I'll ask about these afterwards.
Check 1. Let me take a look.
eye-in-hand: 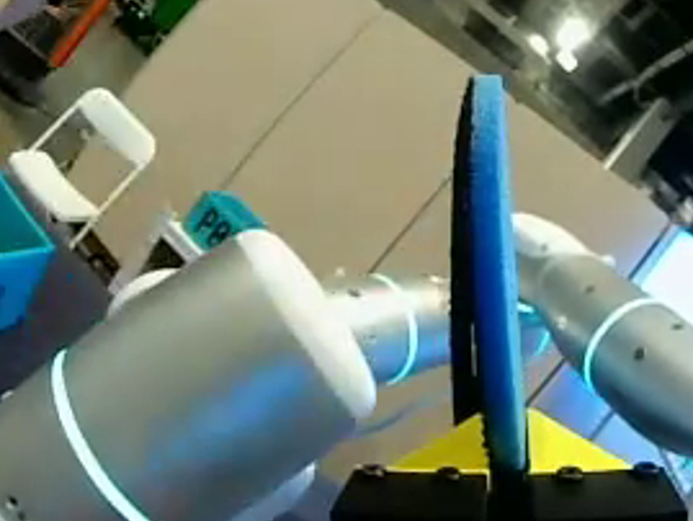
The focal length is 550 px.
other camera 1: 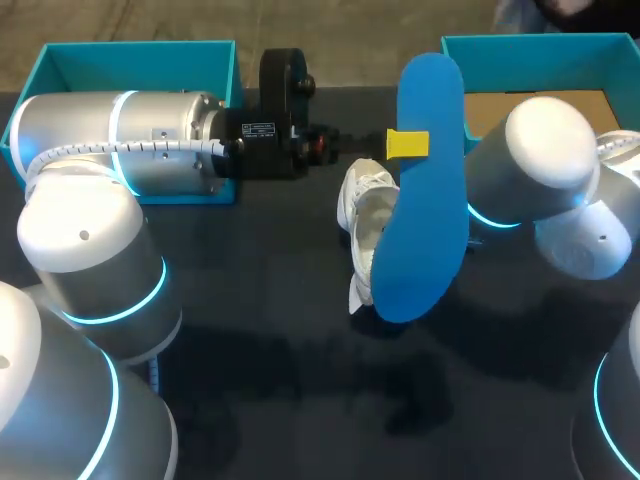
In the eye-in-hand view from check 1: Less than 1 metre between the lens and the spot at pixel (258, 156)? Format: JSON {"result": false}
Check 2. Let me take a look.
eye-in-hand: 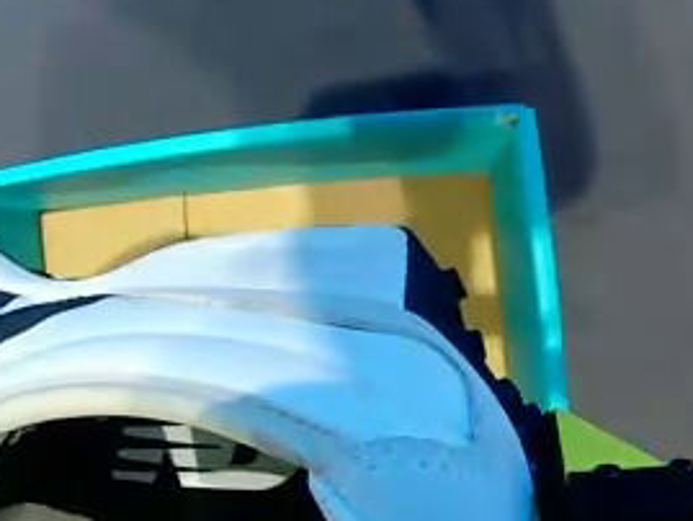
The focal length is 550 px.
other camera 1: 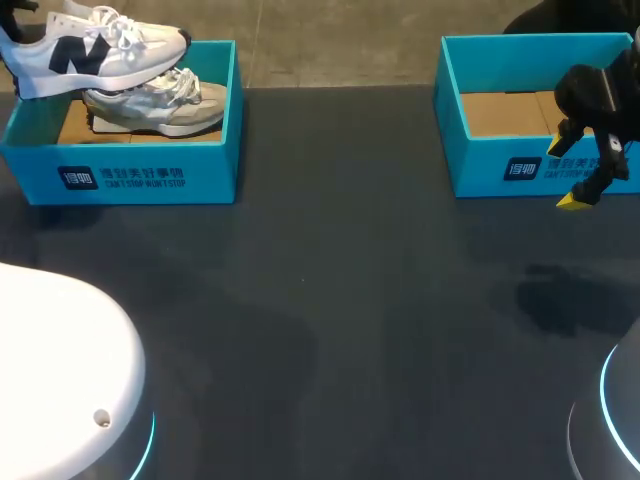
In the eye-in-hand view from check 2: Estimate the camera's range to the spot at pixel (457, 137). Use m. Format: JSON {"result_m": 0.23}
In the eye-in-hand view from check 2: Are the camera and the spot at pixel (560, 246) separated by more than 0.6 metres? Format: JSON {"result": false}
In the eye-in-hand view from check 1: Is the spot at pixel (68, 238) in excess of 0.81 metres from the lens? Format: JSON {"result": true}
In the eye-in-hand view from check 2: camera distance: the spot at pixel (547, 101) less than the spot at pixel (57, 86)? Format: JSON {"result": true}
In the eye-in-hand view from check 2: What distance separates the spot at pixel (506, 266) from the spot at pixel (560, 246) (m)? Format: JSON {"result_m": 0.05}
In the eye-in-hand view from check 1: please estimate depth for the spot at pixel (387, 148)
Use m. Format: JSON {"result_m": 2.16}
